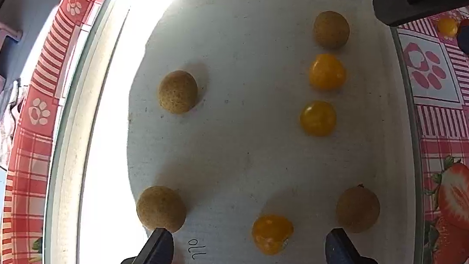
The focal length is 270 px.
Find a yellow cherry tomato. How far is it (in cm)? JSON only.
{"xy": [271, 230], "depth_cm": 13.6}
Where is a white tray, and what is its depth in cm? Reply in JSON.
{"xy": [233, 23], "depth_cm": 18.0}
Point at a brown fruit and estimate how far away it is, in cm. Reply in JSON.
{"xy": [160, 207], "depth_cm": 13.2}
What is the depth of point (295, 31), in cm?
17.8
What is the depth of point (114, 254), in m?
0.145
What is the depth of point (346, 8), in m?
0.186
